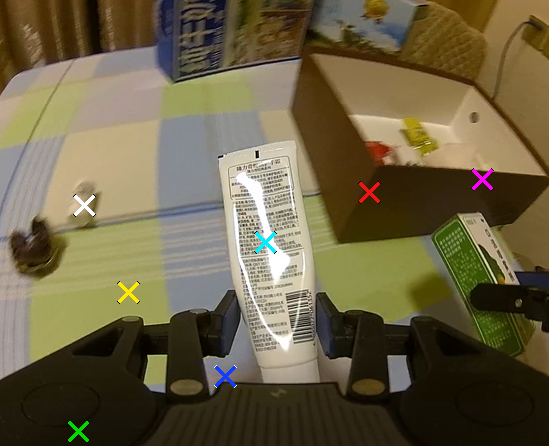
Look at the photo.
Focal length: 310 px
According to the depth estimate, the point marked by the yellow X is 10.4 inches from the camera.
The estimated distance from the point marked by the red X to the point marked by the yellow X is 9.4 inches.
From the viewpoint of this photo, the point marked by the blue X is 9.2 inches away.
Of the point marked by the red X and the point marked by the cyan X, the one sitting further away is the point marked by the red X.
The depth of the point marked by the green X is 1.6 inches.
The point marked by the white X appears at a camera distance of 11.2 inches.
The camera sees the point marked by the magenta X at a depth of 11.0 inches.
